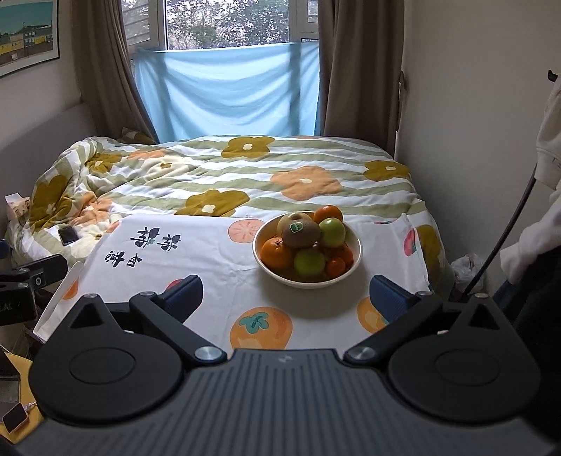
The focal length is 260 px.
(1) Is the phone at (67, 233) on the right-hand or left-hand side of the orange at (275, 255) in this picture?
Solution: Left
(2) For a robot that picked up the kiwi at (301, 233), which way would it carry it to reach the phone, left or right in the frame?
Solution: Left
(3) In the robot's view, is the orange at (275, 255) narrower than 10 centimeters?
Solution: Yes
(4) Someone wants to drag the bowl at (291, 277) to the phone. Do they drag it right or left in the picture?
Solution: Left
(5) Is the kiwi narrow enough to fit between gripper fingers opened all the way to 3 centimeters?
Solution: No
(6) To be at the kiwi, must the phone go farther from the camera or closer to it?
Solution: Closer
